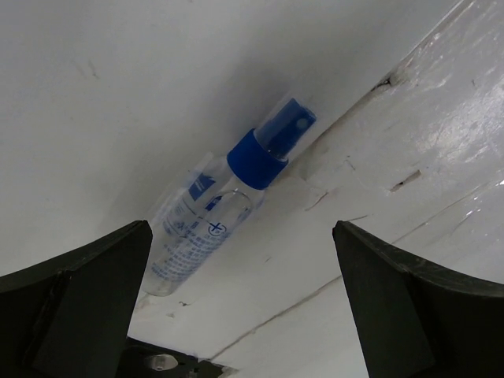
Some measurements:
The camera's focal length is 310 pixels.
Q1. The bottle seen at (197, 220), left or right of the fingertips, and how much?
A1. 2.1 centimeters left, more or less.

